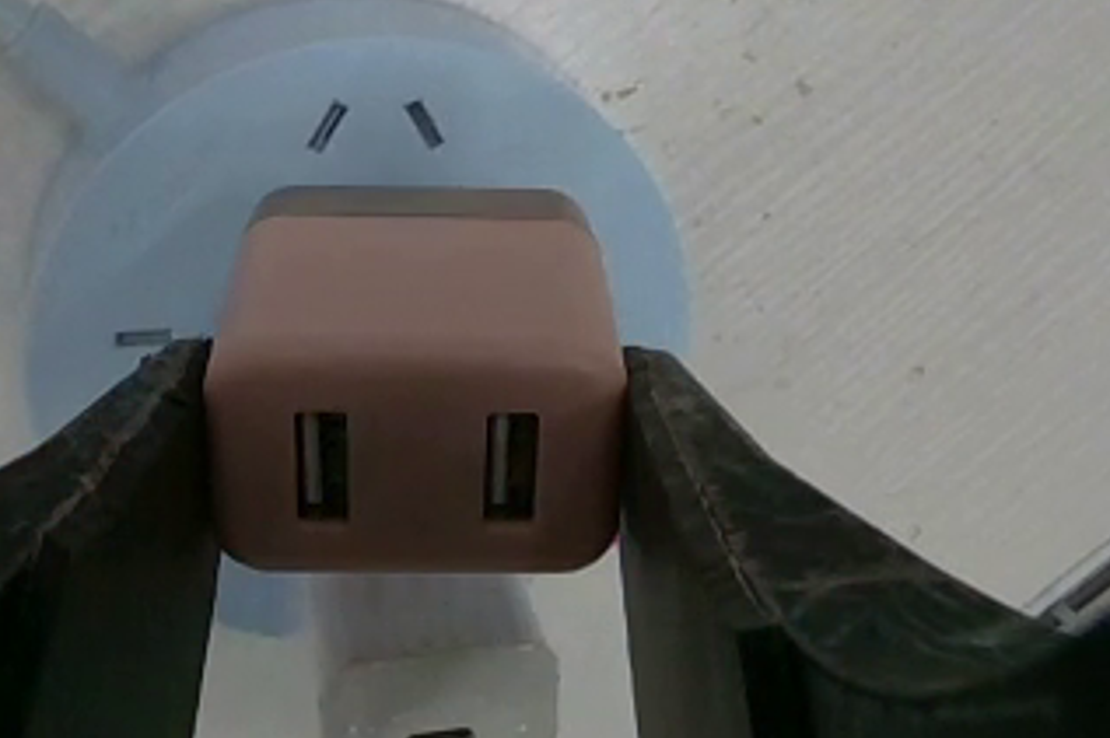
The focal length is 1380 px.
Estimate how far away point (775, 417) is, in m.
0.263
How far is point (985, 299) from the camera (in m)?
0.264
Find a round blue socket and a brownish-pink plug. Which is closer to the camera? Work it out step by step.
Round blue socket: at (341, 89), depth: about 19.0 cm
Brownish-pink plug: at (418, 362), depth: about 12.8 cm
Compare the depths: 12.8 < 19.0
Closer: brownish-pink plug
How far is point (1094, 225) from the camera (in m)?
0.264
